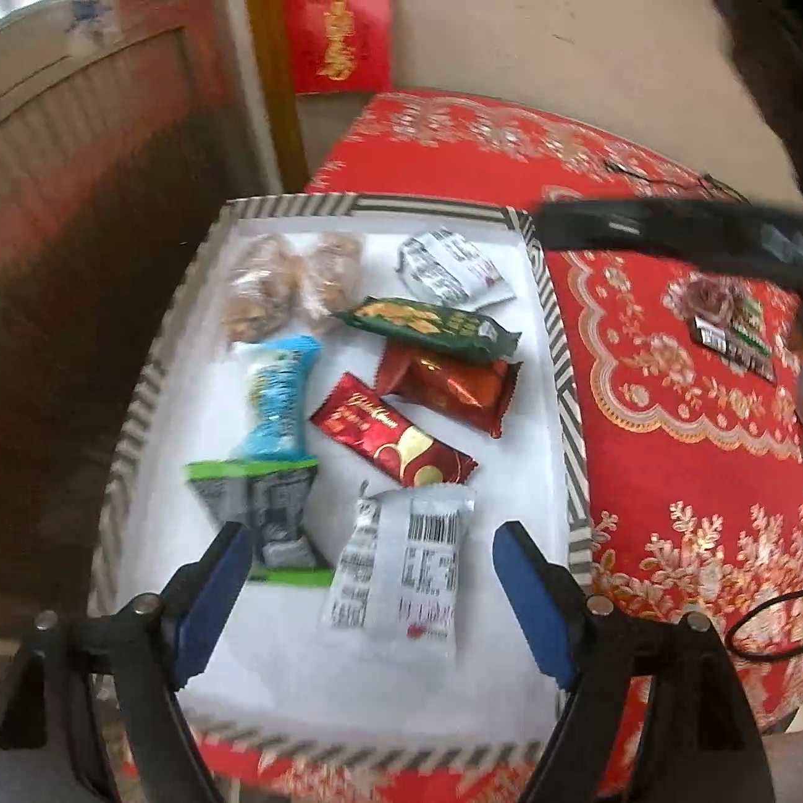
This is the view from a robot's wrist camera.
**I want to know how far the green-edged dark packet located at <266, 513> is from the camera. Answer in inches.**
5.9 inches from the camera.

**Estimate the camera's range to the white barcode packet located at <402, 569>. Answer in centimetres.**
Looks like 15.1 centimetres.

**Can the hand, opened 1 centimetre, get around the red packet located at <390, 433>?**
no

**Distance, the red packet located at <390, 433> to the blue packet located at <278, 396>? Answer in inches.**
It's about 2.2 inches.

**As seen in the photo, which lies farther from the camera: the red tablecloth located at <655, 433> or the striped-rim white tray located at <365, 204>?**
That's the striped-rim white tray.

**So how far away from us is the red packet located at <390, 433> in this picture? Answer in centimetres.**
Roughly 18.5 centimetres.

